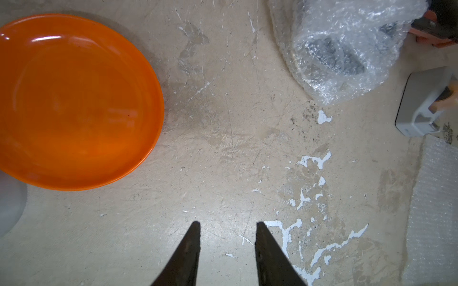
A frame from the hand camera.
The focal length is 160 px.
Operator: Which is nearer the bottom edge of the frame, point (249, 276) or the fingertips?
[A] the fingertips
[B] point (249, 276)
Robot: [B] point (249, 276)
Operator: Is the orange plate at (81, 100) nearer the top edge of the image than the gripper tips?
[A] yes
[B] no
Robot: [A] yes
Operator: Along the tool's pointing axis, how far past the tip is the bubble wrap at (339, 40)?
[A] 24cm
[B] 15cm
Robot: [B] 15cm
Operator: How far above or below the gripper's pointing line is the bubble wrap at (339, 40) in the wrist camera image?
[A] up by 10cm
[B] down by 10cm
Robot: [A] up by 10cm
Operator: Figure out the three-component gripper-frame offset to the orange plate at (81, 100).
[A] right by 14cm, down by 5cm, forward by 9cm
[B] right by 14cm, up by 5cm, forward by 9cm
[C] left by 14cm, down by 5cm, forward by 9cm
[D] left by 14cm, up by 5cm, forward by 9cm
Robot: [D] left by 14cm, up by 5cm, forward by 9cm
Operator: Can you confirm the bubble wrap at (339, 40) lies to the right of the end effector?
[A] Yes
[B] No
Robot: [A] Yes
